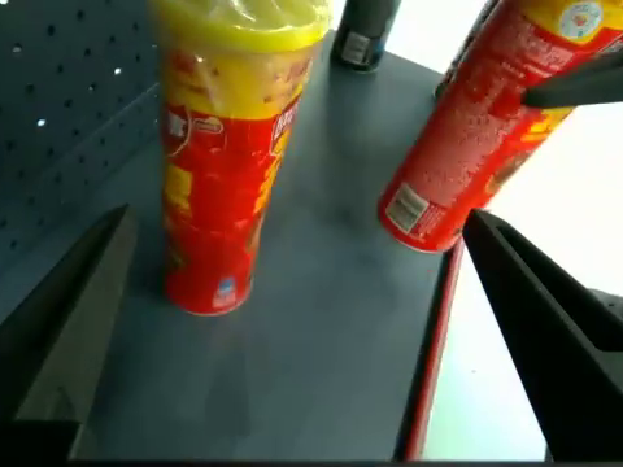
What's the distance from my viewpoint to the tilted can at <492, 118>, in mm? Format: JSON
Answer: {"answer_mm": 248}
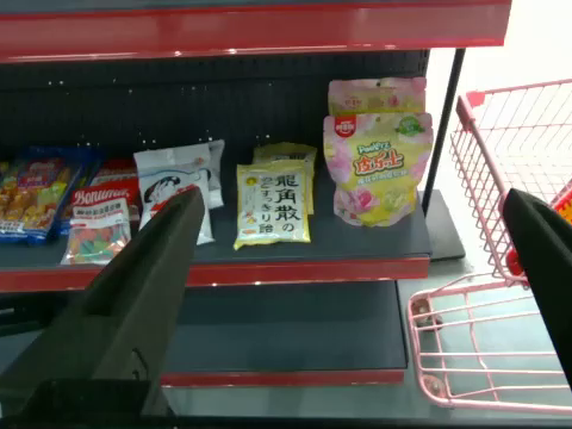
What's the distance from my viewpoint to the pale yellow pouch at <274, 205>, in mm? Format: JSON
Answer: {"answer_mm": 705}
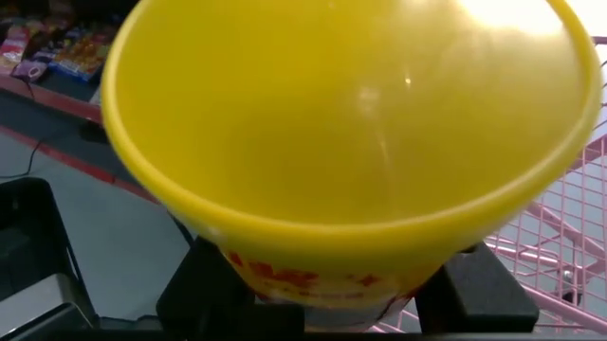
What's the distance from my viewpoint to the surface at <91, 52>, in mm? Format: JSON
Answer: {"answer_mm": 790}
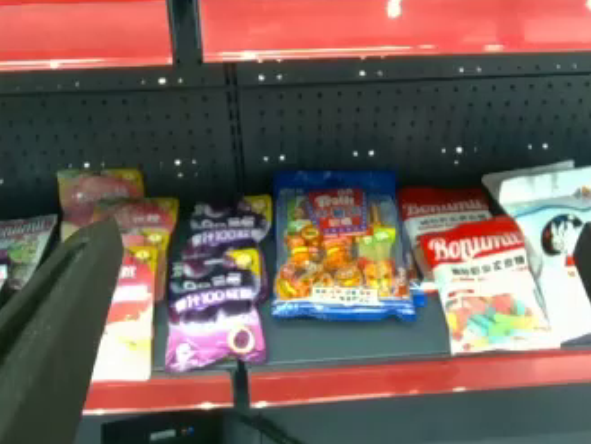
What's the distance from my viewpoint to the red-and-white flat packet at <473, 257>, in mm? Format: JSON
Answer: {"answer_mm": 672}
